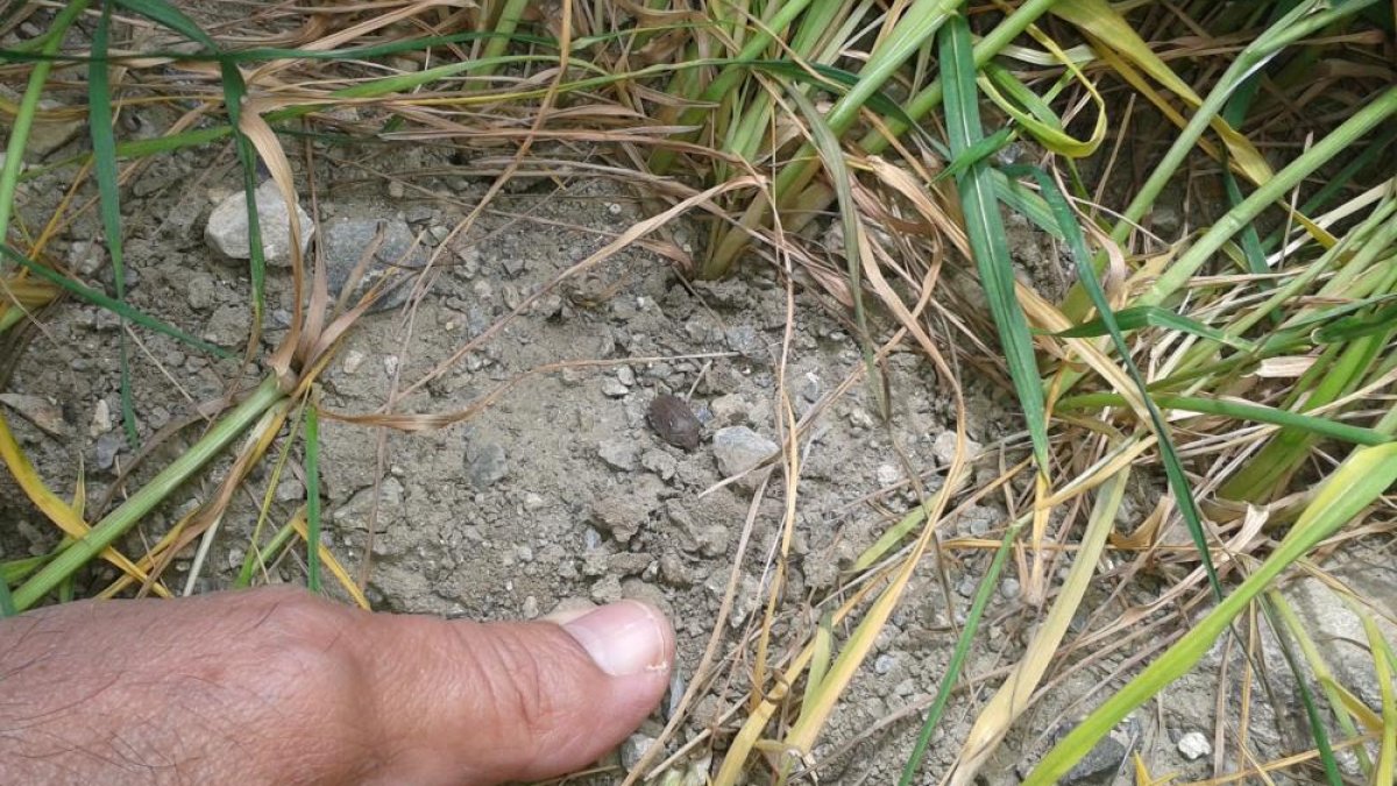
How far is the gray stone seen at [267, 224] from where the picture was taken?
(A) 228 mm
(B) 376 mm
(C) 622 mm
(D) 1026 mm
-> A
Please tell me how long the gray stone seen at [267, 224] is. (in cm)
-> 1.5 cm.
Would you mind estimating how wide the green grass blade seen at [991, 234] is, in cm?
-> 0.5 cm.
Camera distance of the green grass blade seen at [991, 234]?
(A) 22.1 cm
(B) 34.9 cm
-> A
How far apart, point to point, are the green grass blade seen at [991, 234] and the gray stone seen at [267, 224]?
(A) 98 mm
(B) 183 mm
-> A
